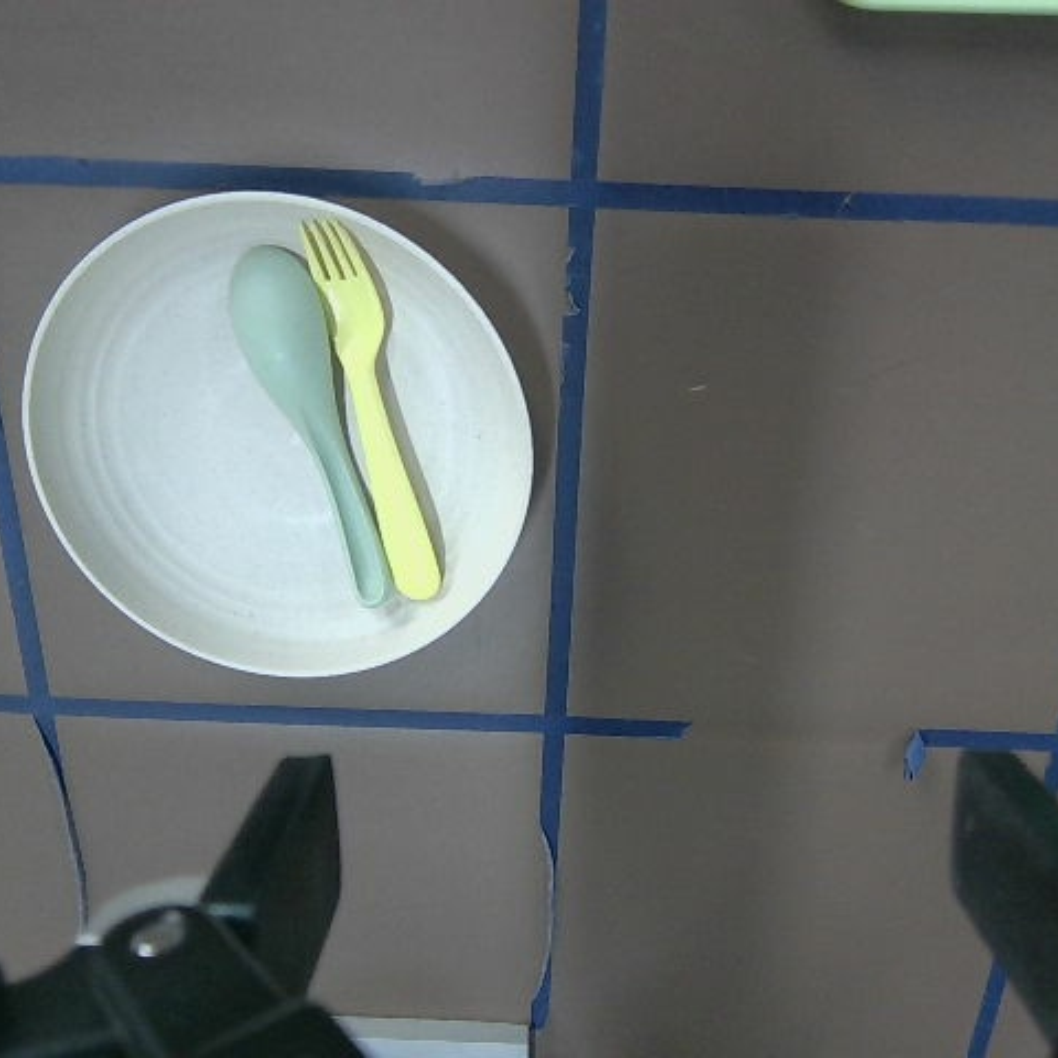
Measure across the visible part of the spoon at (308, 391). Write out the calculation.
Real size ≈ 15.0 cm
Edge pixels: (252, 250), (391, 598)
Size in the image = √((391 − 252)² + (598 − 250)²) = 375 px
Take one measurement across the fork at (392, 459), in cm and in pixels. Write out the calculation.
Real size ≈ 15.7 cm
Edge pixels: (331, 221), (429, 600)
Size in the image = √((429 − 331)² + (600 − 221)²) = 391 px
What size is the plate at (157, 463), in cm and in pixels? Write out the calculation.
Real size ≈ 19.8 cm
Edge pixels: (93, 250), (460, 618)
Size in the image = √((460 − 93)² + (618 − 250)²) = 520 px
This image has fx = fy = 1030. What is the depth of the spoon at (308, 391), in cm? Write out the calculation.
Distance from the camera = focal length × real size ÷ size in the image = 1030 × 15.0 ÷ 375 = 41.2 cm
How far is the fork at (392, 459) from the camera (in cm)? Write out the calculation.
Distance from the camera = focal length × real size ÷ size in the image = 1030 × 15.7 ÷ 391 = 41.4 cm
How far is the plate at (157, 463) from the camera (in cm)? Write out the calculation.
Distance from the camera = focal length × real size ÷ size in the image = 1030 × 19.8 ÷ 520 = 39.2 cm
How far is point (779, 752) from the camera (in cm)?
48.8
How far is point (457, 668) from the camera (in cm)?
47.3
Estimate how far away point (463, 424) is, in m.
0.424
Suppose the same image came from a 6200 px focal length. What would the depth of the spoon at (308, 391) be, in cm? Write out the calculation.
Distance from the camera = focal length × real size ÷ size in the image = 6200 × 15.0 ÷ 375 = 248.0 cm
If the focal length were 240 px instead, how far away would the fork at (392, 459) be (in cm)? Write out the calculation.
Distance from the camera = focal length × real size ÷ size in the image = 240 × 15.7 ÷ 391 = 9.6 cm
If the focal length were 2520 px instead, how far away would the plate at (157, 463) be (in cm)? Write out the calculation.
Distance from the camera = focal length × real size ÷ size in the image = 2520 × 19.8 ÷ 520 = 96.0 cm
